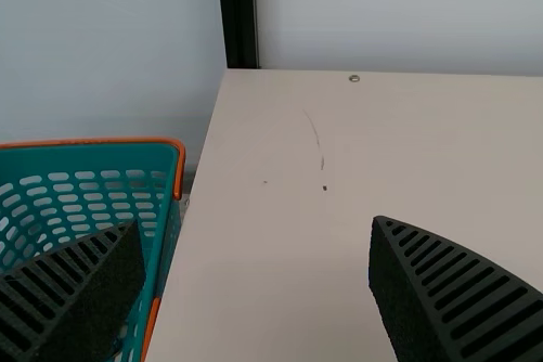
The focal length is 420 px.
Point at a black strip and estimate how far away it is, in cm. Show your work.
Pixel: (245, 49)
Edge pixels: (222, 20), (255, 18)
Apparent size = sqrt((255 - 222)^2 + (20 - 18)^2) = 33 px
Physical size ≈ 4.0 cm
Depth = focal length * physical size / apparent size = 420 * 4.0 / 33 = 50.9 cm
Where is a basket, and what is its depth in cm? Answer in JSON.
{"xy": [16, 201], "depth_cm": 55.5}
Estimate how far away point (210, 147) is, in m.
0.452
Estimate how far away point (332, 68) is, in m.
0.603
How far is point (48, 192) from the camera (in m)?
0.570
